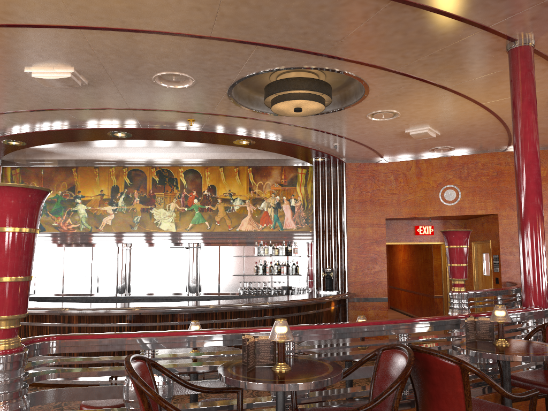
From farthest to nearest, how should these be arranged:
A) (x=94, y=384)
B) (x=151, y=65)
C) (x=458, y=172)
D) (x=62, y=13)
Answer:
(x=458, y=172), (x=94, y=384), (x=151, y=65), (x=62, y=13)

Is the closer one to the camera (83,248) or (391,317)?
(83,248)

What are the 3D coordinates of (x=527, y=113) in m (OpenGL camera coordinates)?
(2.22, 0.86, -4.15)

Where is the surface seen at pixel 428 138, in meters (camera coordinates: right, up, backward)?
(2.42, 1.16, -7.44)

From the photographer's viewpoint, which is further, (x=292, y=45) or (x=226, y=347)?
(x=292, y=45)

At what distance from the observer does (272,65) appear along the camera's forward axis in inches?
187

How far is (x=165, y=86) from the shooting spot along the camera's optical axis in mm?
5291

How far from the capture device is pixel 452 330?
5.85 m

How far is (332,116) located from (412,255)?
26.2 ft

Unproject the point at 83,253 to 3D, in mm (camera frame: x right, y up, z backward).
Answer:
(-3866, -848, -9615)

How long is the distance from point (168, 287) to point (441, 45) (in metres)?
7.07

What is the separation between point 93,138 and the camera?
7.35m

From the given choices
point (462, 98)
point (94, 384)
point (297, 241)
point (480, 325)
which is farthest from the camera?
point (297, 241)

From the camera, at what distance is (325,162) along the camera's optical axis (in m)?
9.23

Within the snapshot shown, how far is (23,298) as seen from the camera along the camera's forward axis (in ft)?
7.32

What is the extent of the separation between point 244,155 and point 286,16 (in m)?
5.84

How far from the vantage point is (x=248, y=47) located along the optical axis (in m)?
4.34

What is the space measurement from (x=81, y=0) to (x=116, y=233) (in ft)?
21.1

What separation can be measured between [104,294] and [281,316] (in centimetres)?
418

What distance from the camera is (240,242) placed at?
945 centimetres

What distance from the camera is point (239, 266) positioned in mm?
9623

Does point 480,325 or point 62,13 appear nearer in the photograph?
point 480,325

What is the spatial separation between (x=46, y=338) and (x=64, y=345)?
0.10 meters
